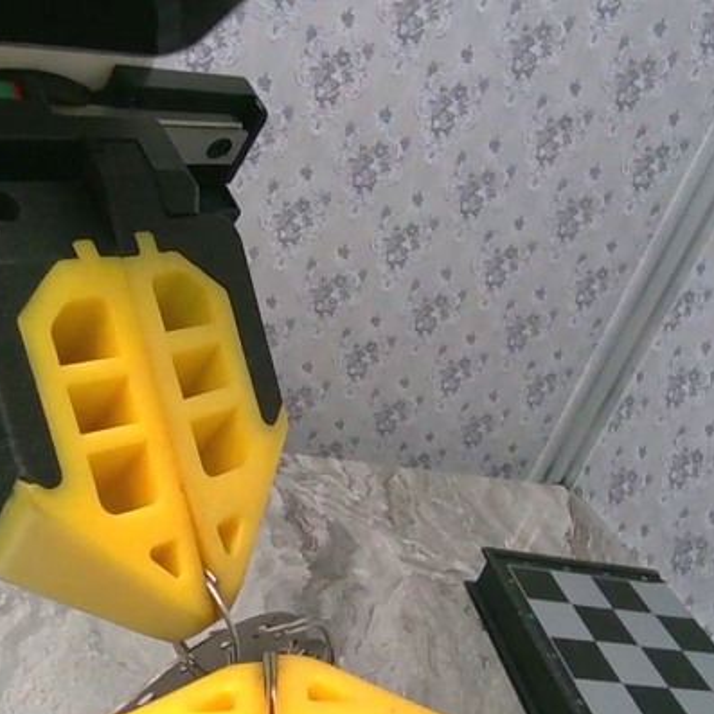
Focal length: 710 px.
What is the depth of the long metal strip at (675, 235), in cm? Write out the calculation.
Physical size: about 4.7 cm
Edge pixels: (659, 226), (699, 249)
Size in the image = sqrt((699 - 659)^2 + (249 - 226)^2) = 46 px
Depth = focal length * physical size / size in the image = 710 * 4.7 / 46 = 72.5 cm
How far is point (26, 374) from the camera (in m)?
0.100
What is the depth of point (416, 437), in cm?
84.0
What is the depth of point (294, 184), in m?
0.659
